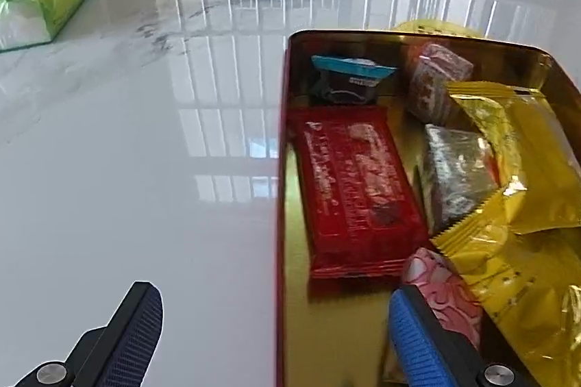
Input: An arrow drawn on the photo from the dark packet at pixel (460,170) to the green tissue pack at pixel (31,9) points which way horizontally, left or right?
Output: left
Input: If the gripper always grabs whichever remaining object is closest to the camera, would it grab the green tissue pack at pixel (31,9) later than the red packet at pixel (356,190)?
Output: yes
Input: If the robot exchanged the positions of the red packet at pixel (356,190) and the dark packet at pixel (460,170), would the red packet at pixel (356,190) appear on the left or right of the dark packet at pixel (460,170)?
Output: right
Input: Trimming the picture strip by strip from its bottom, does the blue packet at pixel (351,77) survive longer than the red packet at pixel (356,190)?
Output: yes
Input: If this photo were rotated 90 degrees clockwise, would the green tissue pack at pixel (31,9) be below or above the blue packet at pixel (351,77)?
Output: above
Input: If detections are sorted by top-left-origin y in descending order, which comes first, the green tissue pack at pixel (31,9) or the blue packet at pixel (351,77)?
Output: the blue packet
